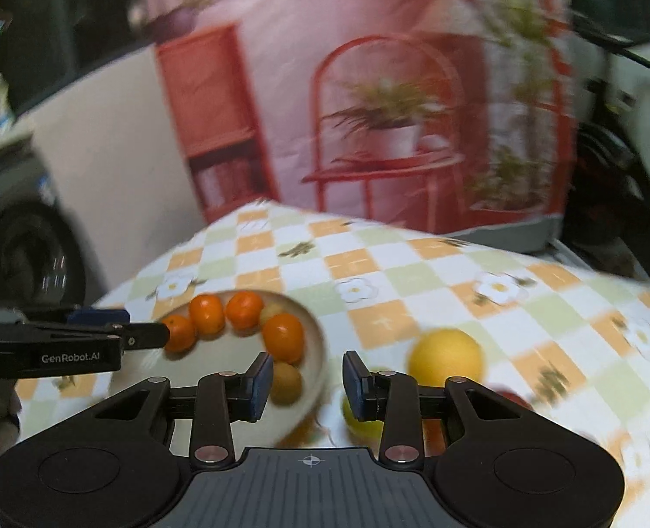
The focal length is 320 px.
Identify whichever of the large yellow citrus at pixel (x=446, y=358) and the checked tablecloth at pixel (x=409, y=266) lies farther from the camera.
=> The checked tablecloth lies farther out.
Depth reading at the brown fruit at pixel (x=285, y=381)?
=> Depth: 216 mm.
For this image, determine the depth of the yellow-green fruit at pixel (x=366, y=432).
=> Approximately 179 mm.
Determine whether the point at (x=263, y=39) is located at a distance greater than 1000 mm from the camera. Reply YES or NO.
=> NO
